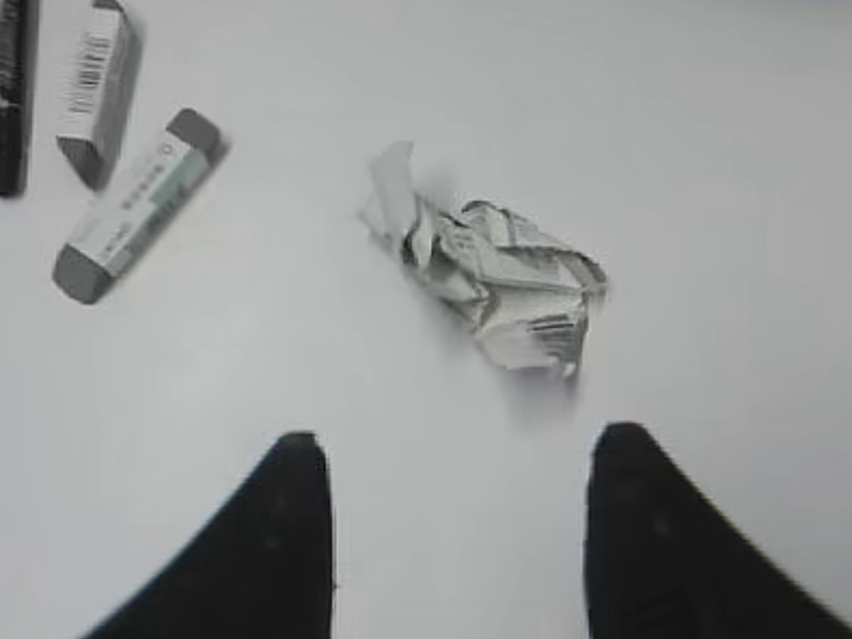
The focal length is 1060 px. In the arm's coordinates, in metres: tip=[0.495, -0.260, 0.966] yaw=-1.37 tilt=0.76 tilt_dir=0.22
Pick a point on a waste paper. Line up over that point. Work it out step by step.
Waste paper: pixel (492, 273)
Where the gripper would land: (470, 597)
Error right in the picture ≈ 0.008 m
Error up in the picture ≈ 0.088 m
Picture right, in the arm's axes = (cos(yaw), sin(yaw)) = (cos(-1.37), sin(-1.37)) = (0.199, -0.980)
Picture up, in the arm's axes = (-sin(yaw), cos(yaw)) = (0.980, 0.199)
Move = error right × picture right + error up × picture up = 0.008 × (0.199, -0.980) + 0.088 × (0.980, 0.199) = (0.088, 0.010) m
Goal = tip + move = (0.495, -0.260) + (0.088, 0.010) = (0.583, -0.250) m
Length of the move = √(0.088² + 0.010²) = 0.089 m
Lined up before the move (within 0.02 m)? 0.089 ≥ 0.02, so no
